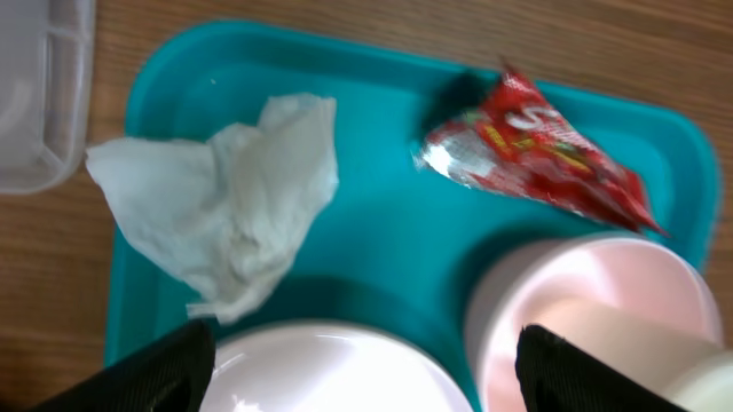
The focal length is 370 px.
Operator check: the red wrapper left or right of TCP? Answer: right
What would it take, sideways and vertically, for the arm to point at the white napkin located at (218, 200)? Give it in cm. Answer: 6 left; 1 up
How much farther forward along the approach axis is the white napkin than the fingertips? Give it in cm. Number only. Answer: 7
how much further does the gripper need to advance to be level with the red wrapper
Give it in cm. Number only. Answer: 8
